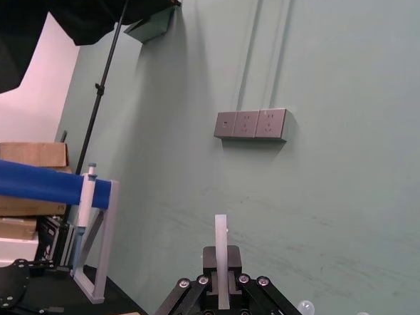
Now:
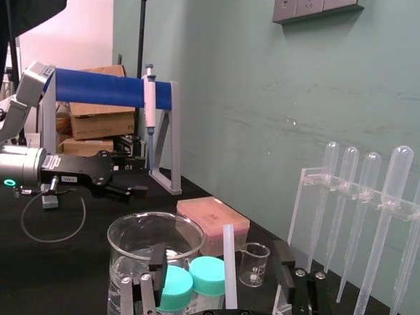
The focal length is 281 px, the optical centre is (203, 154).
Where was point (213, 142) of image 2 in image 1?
[147, 237]
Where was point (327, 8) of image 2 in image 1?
[258, 135]
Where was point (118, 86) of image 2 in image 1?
[54, 181]
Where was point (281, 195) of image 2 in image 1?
hidden
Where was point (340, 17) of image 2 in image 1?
[268, 144]
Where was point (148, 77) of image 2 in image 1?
[89, 176]
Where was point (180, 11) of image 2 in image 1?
[133, 107]
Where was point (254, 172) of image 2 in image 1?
[185, 275]
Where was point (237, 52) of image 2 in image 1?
[180, 154]
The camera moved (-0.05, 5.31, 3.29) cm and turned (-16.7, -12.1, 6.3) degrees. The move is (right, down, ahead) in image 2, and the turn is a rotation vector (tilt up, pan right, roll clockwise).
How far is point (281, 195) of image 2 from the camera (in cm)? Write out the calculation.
In image 1: hidden, so can't triangulate
Depth by eye ≈ 89.3 cm
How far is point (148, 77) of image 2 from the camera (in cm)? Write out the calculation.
In image 1: (89, 176)
Lens distortion: small
Without the rotation = (89, 176) rotated by (16.7, 12.1, -6.3) degrees = (151, 103)
Shift in y = 103 − 77 = 26 px
Pixels from centre = 103 − 154 = -51 px
Depth = (focal length × move down − pixels from centre × move ahead) / shift = (281 × 5.31 − (-51) × 3.29) / 26 = (1492.11 − (-167.79)) / 26 = 1659.9 / 26 = 63.8 cm
